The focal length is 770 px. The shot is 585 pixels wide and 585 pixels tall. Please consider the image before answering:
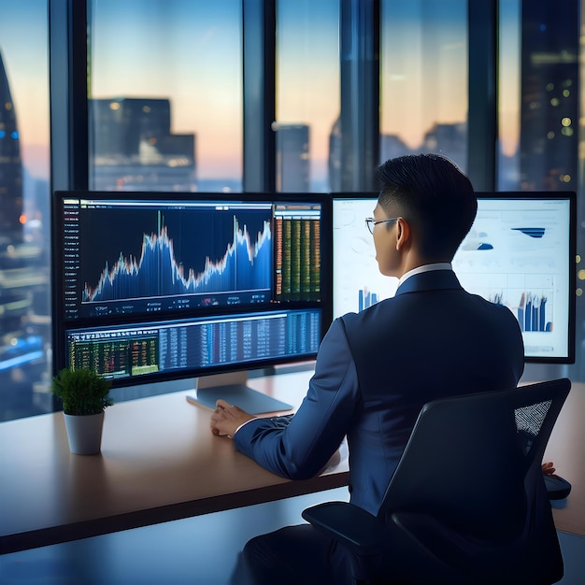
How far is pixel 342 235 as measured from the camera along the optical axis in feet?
7.52

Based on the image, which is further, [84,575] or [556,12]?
[556,12]

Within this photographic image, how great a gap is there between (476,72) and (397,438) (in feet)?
7.89

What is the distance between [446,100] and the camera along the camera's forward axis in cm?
340

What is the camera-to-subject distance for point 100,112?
103 inches

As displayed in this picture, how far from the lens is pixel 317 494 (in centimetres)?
321

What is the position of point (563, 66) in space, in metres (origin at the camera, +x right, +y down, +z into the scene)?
(1.14, -0.95, 3.21)

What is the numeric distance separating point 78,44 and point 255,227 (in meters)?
0.93

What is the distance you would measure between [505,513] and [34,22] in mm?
2060

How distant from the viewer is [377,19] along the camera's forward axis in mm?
3297

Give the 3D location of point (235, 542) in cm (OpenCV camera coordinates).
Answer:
(-22, 96, 293)

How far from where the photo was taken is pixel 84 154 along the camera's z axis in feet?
8.39

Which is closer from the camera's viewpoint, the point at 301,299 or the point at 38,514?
the point at 38,514

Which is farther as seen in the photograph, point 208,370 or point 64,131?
point 64,131

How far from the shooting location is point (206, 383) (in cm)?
222

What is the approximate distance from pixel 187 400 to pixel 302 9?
1836 mm

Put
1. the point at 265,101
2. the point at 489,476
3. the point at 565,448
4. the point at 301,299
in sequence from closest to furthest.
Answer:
the point at 489,476 → the point at 565,448 → the point at 301,299 → the point at 265,101

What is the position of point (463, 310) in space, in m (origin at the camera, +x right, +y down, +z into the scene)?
(0.33, 0.03, 1.45)

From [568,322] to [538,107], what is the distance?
134cm

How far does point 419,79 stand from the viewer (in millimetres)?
3391

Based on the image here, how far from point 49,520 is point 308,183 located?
2144 mm

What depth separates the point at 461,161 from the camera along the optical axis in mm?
3400

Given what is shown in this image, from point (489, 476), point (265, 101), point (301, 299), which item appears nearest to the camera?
point (489, 476)
